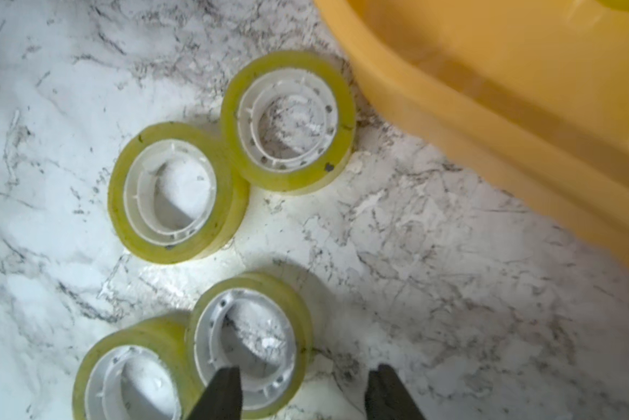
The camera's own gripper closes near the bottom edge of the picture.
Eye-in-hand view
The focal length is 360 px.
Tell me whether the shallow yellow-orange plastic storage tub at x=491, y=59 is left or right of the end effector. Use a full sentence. To bring the tool in line with the shallow yellow-orange plastic storage tub at x=491, y=59, nudge it right.
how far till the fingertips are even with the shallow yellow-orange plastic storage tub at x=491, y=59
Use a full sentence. The gripper's remaining advance to be level with the shallow yellow-orange plastic storage tub at x=491, y=59 is 7.9 centimetres.
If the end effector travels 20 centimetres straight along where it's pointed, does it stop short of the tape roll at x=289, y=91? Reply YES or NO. NO
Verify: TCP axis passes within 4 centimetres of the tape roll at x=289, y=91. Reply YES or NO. NO
